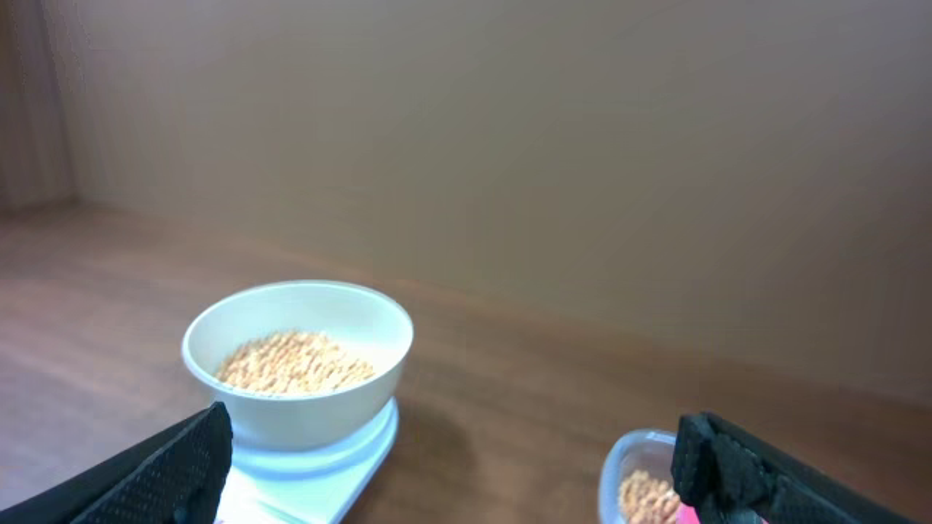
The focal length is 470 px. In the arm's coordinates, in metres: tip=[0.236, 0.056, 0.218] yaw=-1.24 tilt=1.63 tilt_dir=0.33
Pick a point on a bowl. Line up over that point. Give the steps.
Bowl: pixel (286, 422)
Going straight down, the gripper lands: below the picture
Error right in the picture ≈ -0.097 m
Error up in the picture ≈ 0.168 m
Picture right, in the arm's axes = (cos(yaw), sin(yaw)) = (cos(-1.24), sin(-1.24)) = (0.325, -0.946)
Picture up, in the arm's axes = (-sin(yaw), cos(yaw)) = (0.946, 0.325)
Move = error right × picture right + error up × picture up = -0.097 × (0.325, -0.946) + 0.168 × (0.946, 0.325) = (0.127, 0.146) m
Target = tip + move = (0.236, 0.056) + (0.127, 0.146) = (0.363, 0.202) m
Length of the move = √(0.127² + 0.146²) = 0.194 m
Already lined up (within 0.02 m)? 0.194 ≥ 0.02, so no
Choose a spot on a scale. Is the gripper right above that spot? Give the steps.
Scale: pixel (289, 486)
Going straight down, the gripper lands: below the picture
Error right in the picture ≈ -0.097 m
Error up in the picture ≈ 0.169 m
Picture right, in the arm's axes = (cos(yaw), sin(yaw)) = (cos(-1.24), sin(-1.24)) = (0.325, -0.946)
Picture up, in the arm's axes = (-sin(yaw), cos(yaw)) = (0.946, 0.325)
Move = error right × picture right + error up × picture up = -0.097 × (0.325, -0.946) + 0.169 × (0.946, 0.325) = (0.128, 0.147) m
Target = tip + move = (0.236, 0.056) + (0.128, 0.147) = (0.364, 0.203) m
Length of the move = √(0.128² + 0.147²) = 0.195 m
Lined up (within 0.02 m)? 0.195 ≥ 0.02, so no
